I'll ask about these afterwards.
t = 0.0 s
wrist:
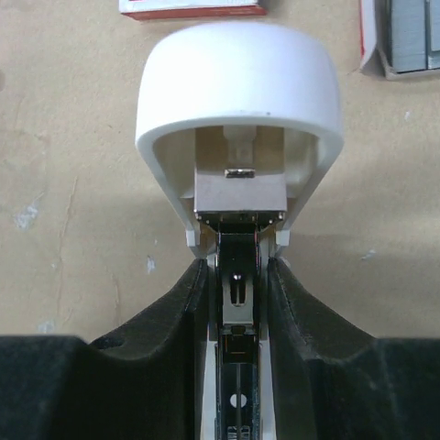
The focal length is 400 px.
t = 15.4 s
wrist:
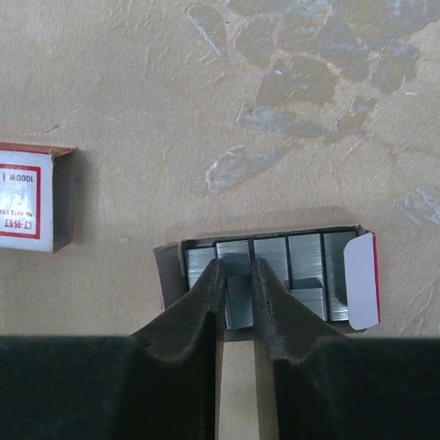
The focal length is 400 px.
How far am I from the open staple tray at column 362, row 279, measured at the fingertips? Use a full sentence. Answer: Right now, the open staple tray at column 362, row 279 is 5cm from the gripper tips.
